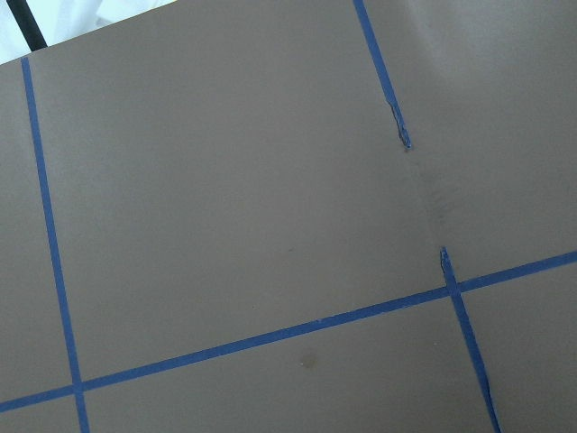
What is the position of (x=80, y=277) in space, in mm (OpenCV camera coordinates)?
(-230, 65, 463)

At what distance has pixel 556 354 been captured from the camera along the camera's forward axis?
386 mm

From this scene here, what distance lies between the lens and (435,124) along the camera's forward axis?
43.2cm

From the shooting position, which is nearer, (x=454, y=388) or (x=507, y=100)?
(x=454, y=388)

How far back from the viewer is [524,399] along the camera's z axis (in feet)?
1.26

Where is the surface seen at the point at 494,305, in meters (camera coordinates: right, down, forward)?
(0.196, 0.082, 0.400)

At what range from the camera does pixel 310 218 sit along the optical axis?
43.7 centimetres

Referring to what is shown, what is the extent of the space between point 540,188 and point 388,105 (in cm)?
17.1

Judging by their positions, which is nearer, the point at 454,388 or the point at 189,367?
the point at 454,388

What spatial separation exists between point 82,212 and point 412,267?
1.196 feet

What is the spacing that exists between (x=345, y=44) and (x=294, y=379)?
35.7cm

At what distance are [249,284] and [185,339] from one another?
0.09m

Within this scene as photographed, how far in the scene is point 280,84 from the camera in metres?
0.46

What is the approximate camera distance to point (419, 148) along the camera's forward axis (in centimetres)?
43.1

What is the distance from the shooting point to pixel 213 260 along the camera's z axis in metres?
0.45

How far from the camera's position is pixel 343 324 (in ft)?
1.37

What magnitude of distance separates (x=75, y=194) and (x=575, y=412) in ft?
1.81

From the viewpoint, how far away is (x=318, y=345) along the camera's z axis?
16.42 inches

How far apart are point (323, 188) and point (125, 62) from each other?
0.28 meters

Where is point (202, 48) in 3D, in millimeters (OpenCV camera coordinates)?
(-99, -196, 482)

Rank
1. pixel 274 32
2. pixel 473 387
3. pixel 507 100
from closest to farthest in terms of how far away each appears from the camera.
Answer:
pixel 473 387
pixel 507 100
pixel 274 32

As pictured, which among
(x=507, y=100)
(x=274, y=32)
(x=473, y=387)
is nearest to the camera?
(x=473, y=387)

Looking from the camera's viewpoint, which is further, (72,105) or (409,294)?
(72,105)
